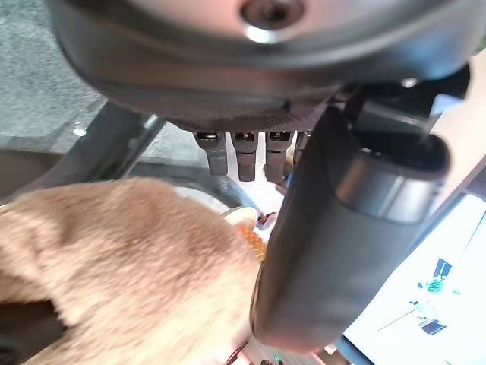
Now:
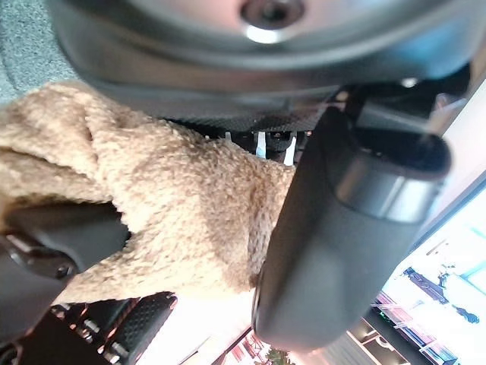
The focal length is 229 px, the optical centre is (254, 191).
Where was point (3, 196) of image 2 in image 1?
out of view
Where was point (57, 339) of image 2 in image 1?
out of view
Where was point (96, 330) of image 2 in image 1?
out of view
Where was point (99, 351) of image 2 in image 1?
out of view
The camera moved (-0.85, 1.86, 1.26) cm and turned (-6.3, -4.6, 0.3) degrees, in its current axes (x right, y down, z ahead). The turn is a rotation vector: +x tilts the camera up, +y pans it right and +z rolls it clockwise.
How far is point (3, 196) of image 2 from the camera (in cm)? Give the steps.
In image 1: out of view, so can't triangulate
Depth by eye ~ 7.0 cm
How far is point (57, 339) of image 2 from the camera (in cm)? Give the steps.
In image 1: out of view, so can't triangulate
Depth by eye ~ 11.5 cm
